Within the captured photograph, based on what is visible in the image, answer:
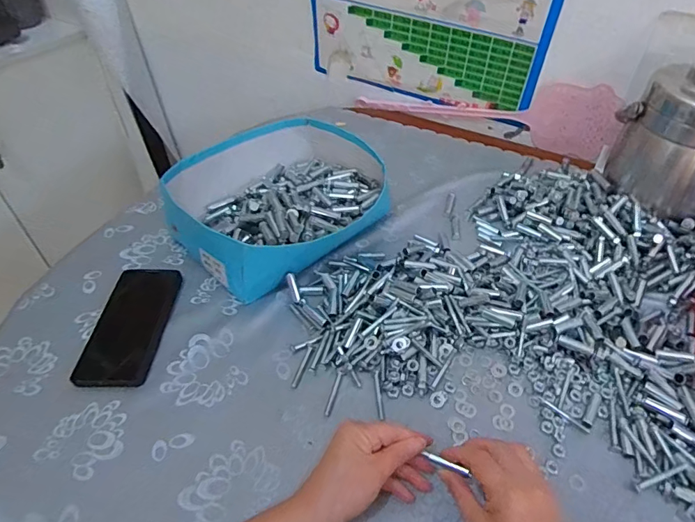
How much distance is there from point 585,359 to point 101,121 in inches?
51.13

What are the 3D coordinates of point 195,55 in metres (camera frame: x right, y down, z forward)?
(-0.373, -0.510, 1.165)

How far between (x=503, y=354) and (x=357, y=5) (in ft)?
2.331

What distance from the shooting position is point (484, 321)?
1.774 feet

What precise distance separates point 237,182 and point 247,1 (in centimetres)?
54.7

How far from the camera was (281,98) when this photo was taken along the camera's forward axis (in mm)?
1136

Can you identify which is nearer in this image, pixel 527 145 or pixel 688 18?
pixel 688 18

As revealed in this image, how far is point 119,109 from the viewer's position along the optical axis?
4.255 feet

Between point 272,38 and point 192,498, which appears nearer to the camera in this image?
point 192,498

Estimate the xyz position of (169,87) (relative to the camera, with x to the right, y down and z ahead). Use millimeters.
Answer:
(-462, -453, 1231)

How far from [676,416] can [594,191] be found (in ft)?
1.157

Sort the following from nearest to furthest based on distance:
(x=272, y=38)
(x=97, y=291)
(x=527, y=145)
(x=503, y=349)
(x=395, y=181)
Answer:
(x=503, y=349)
(x=97, y=291)
(x=395, y=181)
(x=527, y=145)
(x=272, y=38)

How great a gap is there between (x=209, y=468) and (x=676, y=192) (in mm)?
705

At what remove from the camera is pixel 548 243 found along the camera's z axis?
65.2cm

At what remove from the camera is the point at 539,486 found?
1.147 feet

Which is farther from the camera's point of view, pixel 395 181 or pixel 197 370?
pixel 395 181

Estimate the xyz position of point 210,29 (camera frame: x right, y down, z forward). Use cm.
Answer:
(-32.2, -55.2, 111.7)

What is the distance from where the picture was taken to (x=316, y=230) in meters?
0.594

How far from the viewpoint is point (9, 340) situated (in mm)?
565

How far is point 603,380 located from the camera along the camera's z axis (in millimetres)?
501

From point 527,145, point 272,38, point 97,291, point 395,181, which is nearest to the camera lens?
point 97,291

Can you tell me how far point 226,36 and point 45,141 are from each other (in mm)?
512

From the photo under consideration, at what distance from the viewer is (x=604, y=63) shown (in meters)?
0.733
